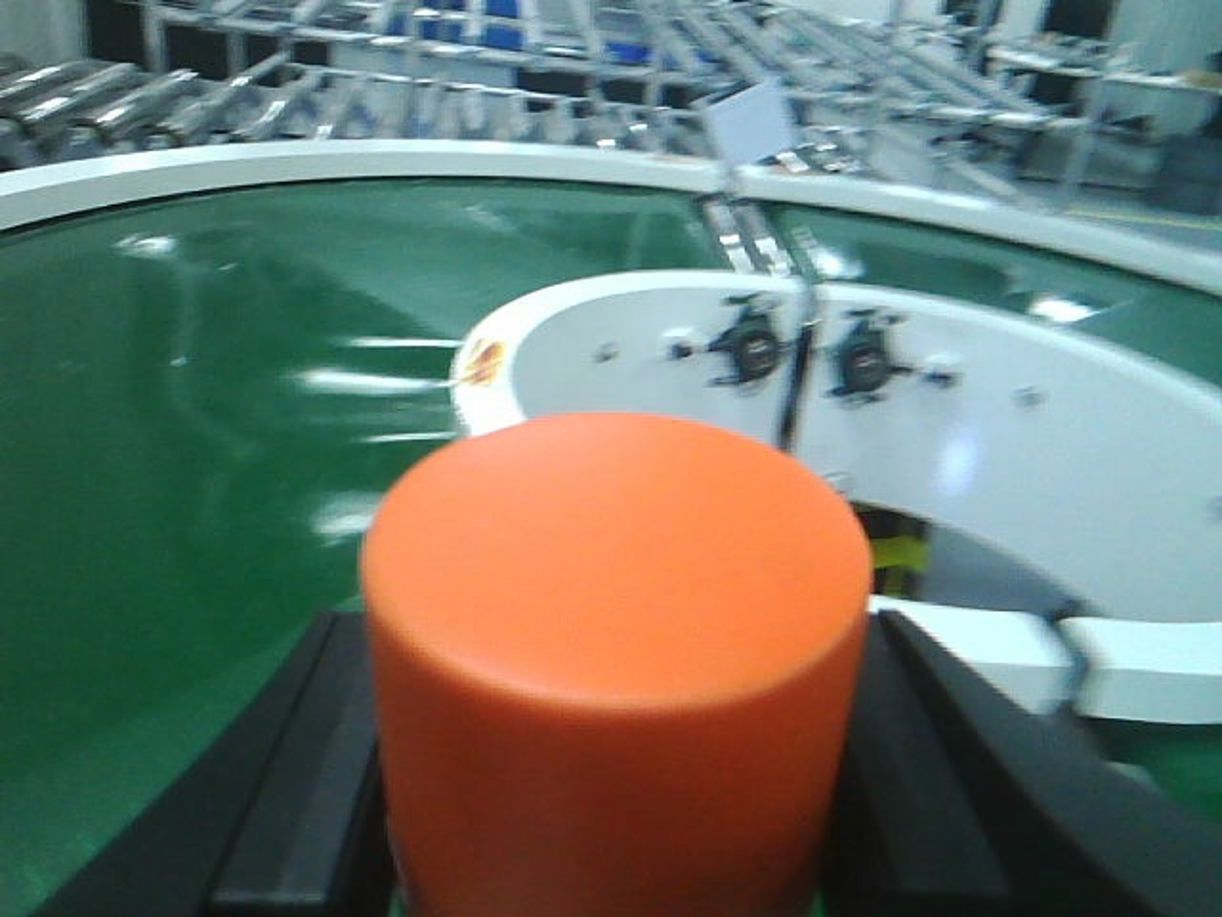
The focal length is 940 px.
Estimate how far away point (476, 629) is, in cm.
8.1
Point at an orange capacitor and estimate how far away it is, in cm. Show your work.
Pixel: (617, 600)
Edge pixels: (375, 664), (856, 664)
Span in pixels = 856 - 375 = 481 px
Actual span ≈ 4.4 cm
Distance from the camera = focal length × actual span / span in pixels = 940 × 4.4 / 481 = 8.6 cm
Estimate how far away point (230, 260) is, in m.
0.894
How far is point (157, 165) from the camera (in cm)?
99.8
